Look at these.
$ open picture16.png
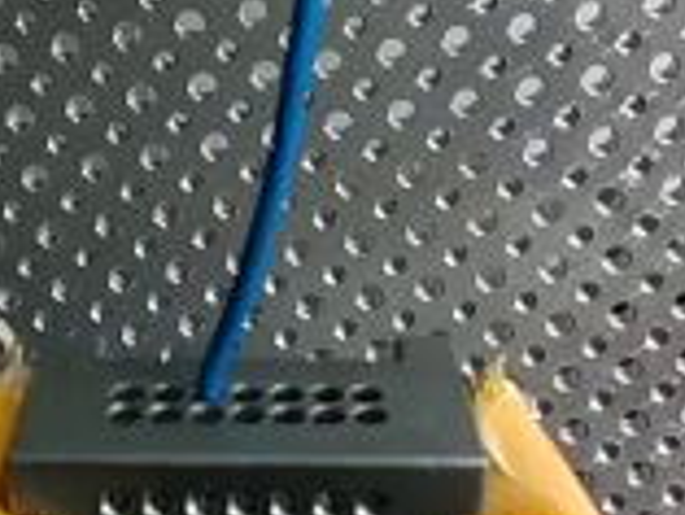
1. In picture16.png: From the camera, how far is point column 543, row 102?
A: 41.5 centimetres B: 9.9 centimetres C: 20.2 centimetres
A
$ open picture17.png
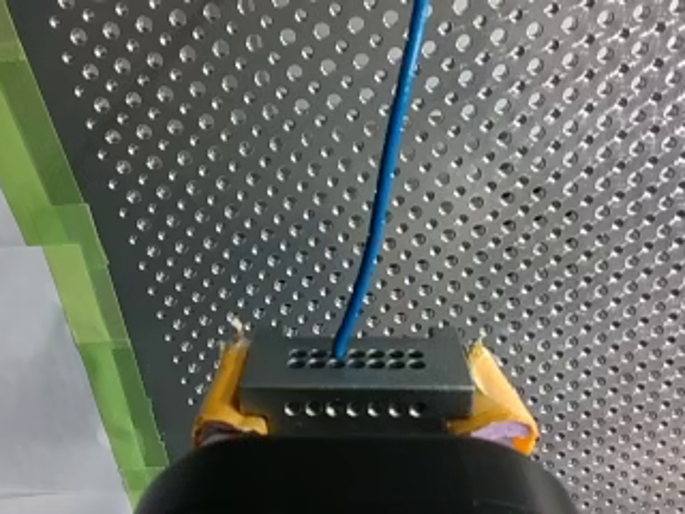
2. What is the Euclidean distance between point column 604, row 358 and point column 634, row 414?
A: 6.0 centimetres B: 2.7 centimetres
A
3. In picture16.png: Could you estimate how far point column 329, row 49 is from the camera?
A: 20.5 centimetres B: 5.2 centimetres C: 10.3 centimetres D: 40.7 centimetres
D
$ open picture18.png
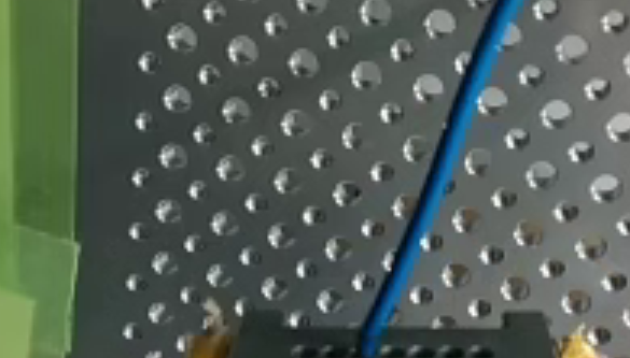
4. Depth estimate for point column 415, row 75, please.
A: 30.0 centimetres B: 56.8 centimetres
A
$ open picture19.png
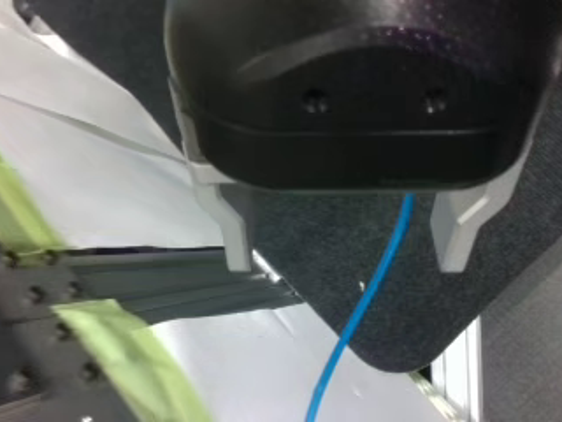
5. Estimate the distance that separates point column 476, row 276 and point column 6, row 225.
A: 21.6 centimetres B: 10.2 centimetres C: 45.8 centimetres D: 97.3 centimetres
C
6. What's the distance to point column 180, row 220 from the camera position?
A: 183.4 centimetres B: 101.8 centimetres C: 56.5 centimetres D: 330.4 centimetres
C
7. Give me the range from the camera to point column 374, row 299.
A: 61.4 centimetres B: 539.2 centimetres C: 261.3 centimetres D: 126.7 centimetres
A
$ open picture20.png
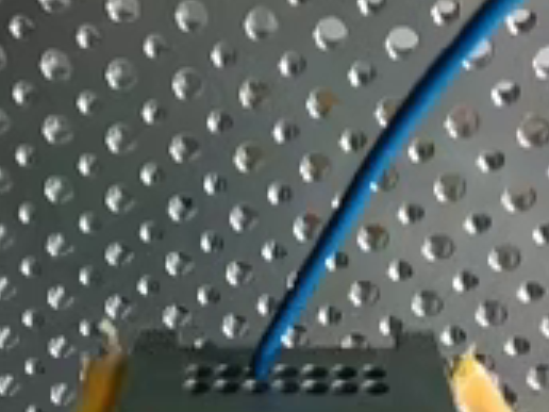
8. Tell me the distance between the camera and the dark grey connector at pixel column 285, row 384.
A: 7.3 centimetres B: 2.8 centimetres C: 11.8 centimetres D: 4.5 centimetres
C
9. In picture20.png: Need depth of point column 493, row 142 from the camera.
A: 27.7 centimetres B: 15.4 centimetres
A
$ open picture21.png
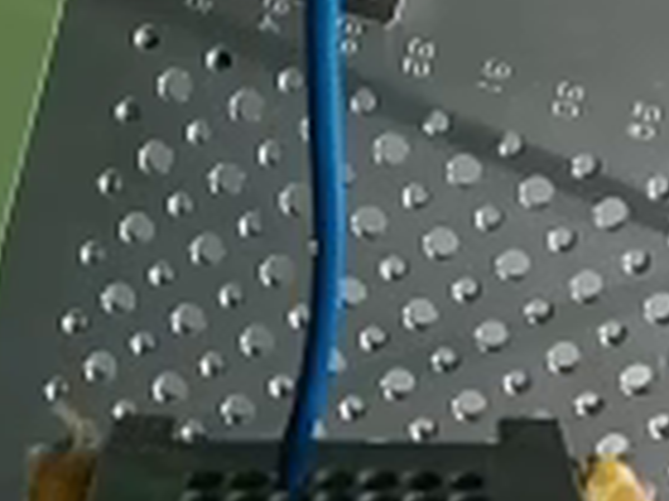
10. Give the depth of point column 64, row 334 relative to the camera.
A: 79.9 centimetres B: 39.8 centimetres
B
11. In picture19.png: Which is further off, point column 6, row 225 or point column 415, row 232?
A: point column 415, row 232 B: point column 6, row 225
A
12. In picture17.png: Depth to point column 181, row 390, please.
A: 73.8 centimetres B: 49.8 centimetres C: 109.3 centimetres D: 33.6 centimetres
B
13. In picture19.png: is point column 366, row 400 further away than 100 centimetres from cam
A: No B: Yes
A
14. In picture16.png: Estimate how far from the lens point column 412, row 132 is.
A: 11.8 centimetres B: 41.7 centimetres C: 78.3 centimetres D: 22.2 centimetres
B
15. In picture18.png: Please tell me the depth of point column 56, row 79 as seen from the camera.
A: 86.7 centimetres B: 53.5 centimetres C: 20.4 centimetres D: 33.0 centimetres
D
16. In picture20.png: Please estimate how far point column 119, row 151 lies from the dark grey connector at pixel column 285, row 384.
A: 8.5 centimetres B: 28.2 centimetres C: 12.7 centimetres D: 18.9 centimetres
D
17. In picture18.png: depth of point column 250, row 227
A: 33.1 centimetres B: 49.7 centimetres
A
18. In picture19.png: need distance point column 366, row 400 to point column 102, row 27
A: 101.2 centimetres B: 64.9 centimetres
B
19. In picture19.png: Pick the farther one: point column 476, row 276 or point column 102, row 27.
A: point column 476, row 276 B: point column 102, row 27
B
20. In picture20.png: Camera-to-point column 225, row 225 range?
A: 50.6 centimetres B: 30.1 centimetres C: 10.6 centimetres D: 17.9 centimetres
B
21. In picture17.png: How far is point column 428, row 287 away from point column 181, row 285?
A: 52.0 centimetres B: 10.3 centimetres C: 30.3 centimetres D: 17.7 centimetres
D
